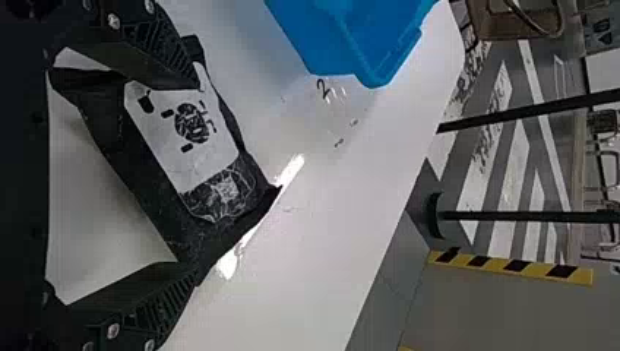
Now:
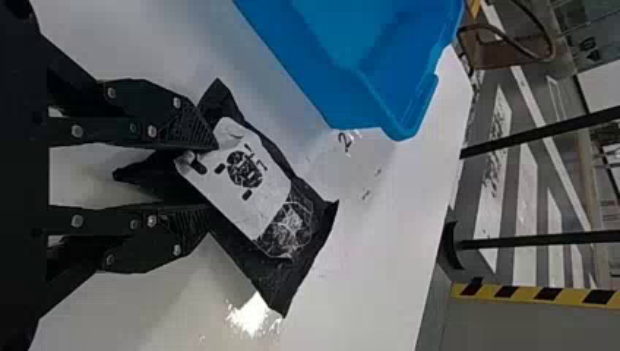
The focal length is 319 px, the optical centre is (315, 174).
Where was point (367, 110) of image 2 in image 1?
[343, 56]
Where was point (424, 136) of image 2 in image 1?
[405, 98]
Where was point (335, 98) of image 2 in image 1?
[314, 42]
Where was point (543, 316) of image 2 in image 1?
[509, 285]
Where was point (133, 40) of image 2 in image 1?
out of view
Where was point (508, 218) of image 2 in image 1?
[492, 194]
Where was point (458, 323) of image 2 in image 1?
[430, 287]
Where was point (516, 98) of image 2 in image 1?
[519, 75]
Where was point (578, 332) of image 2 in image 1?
[537, 301]
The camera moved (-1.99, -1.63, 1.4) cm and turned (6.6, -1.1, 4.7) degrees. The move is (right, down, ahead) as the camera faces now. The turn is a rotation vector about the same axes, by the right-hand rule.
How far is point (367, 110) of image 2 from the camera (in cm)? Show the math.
Same point in image 1: (343, 56)
Lens distortion: small
Without the rotation = (343, 56) rotated by (-6.6, 1.1, -4.7) degrees = (340, 94)
Shift in x = 340 - 367 = -27 px
Pixels from centre = 340 - 315 = 25 px
Depth = (focal length * move right - pixels from centre * move ahead) / shift = (319 * (-1.99) - 25 * 1.4) / (-27) = (-634.81 - 35) / (-27) = -669.81 / (-27) = 24.8 cm
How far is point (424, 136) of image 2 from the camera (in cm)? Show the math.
Same point in image 1: (405, 98)
Lens distortion: small
Without the rotation = (405, 98) rotated by (-6.6, 1.1, -4.7) degrees = (405, 128)
Shift in x = 405 - 424 = -19 px
Pixels from centre = 405 - 315 = 90 px
Depth = (focal length * move right - pixels from centre * move ahead) / shift = (319 * (-1.99) - 90 * 1.4) / (-19) = (-634.81 - 126) / (-19) = -760.81 / (-19) = 40.0 cm
